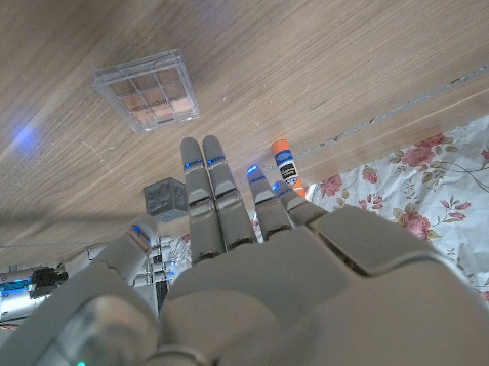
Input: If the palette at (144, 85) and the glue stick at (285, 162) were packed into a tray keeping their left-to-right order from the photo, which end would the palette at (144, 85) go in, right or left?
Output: Left
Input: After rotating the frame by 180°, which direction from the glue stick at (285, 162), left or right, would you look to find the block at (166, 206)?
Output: Right
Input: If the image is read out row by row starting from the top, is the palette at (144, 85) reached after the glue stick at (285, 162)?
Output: No
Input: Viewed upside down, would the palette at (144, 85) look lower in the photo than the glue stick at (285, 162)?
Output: Yes
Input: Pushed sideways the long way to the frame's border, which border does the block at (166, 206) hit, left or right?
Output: Right
